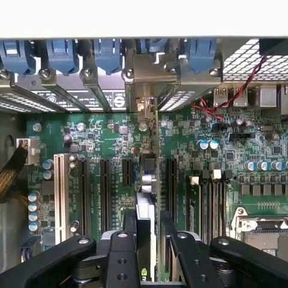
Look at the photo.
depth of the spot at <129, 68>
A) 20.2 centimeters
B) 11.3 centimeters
B

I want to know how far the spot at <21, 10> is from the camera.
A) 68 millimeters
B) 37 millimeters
A

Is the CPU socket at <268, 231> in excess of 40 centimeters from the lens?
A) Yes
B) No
B

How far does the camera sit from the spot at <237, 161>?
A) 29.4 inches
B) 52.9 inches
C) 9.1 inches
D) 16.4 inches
C

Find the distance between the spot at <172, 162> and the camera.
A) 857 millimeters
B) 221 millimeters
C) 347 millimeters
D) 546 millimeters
B

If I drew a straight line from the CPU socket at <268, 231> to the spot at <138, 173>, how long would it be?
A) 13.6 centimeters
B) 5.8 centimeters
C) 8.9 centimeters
A

